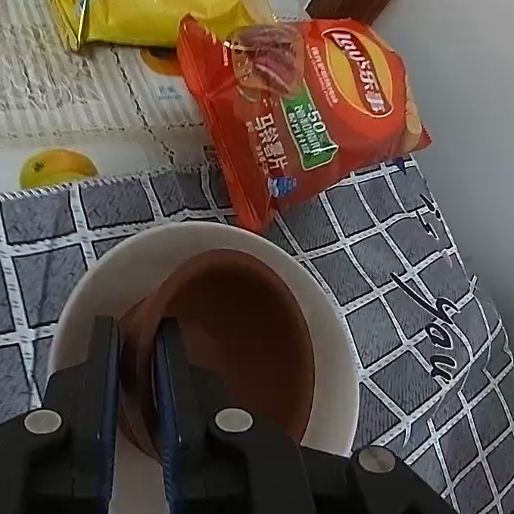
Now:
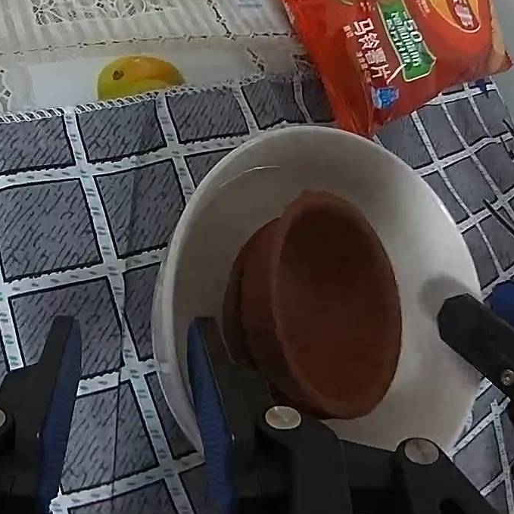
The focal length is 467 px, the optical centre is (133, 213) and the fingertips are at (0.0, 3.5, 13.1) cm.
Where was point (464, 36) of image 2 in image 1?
[373, 121]
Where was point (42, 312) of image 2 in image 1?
out of view
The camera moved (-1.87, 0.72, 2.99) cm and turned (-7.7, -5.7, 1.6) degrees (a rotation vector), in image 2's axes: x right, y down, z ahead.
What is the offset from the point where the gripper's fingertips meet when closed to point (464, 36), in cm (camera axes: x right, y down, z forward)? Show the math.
Same point in image 1: (373, 121)
Lens distortion: too large to triangulate
Depth by eye: about 20.6 cm
Right of the camera: about 19.2 cm
Down from the camera: about -10.3 cm
Offset = (right, down, depth) - fingertips = (19.2, -10.3, 20.6) - (0.0, 3.5, 13.1) = (19.2, -13.8, 7.5) cm
Is that point where the fingertips would close? no
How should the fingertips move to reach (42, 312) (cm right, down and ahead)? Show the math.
Same point in image 1: out of view, so can't triangulate
Depth by eye: about 15.9 cm
Right of the camera: about -3.2 cm
Down from the camera: about 3.5 cm
Offset = (right, down, depth) - fingertips = (-3.2, 3.5, 15.9) - (0.0, 3.5, 13.1) = (-3.2, 0.0, 2.8) cm
Is that point where the fingertips would close? no
